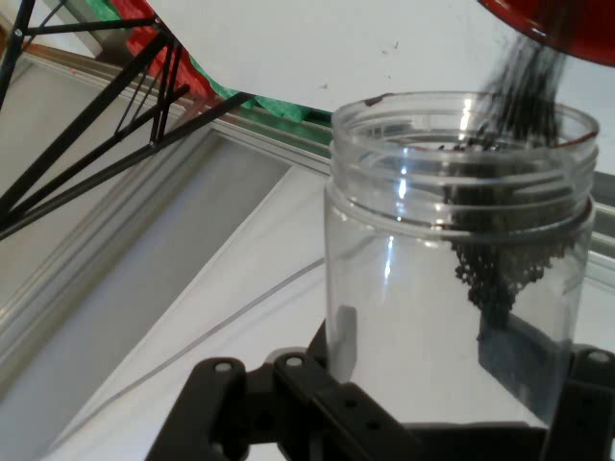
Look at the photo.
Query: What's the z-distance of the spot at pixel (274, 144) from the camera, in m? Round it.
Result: roughly 0.93 m
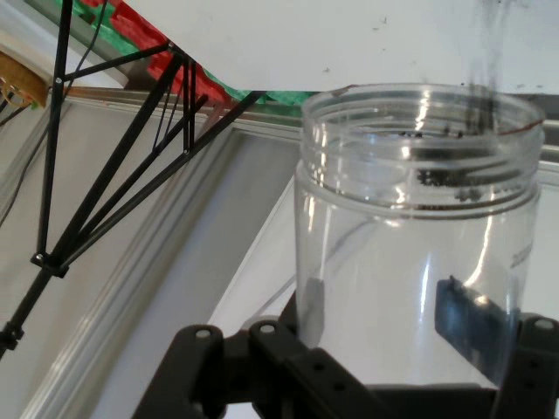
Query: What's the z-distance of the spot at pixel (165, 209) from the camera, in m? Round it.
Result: roughly 1.13 m
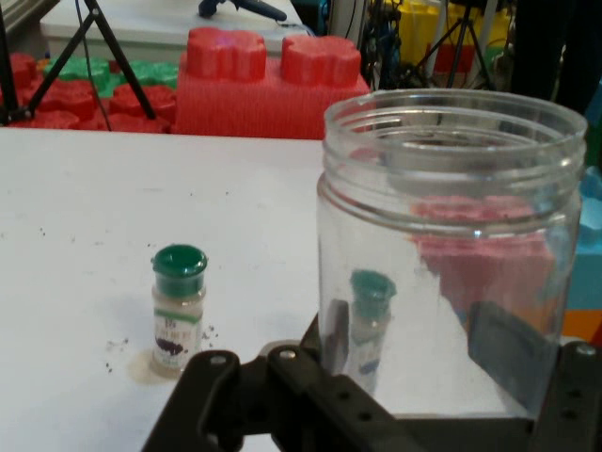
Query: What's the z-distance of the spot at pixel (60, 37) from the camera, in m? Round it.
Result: roughly 1.24 m
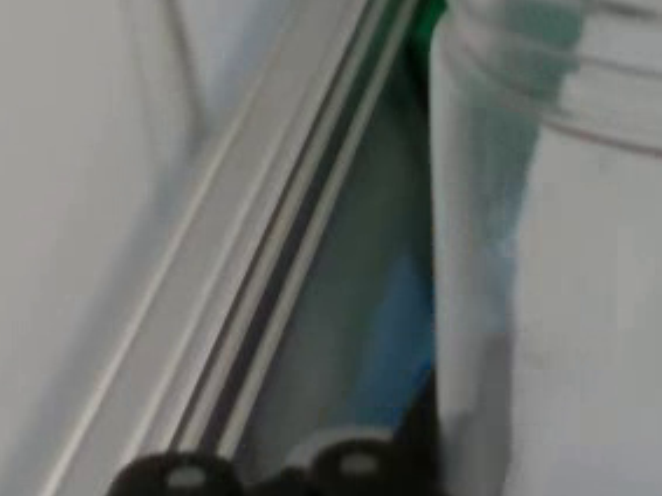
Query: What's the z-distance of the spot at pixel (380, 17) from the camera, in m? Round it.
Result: roughly 0.83 m
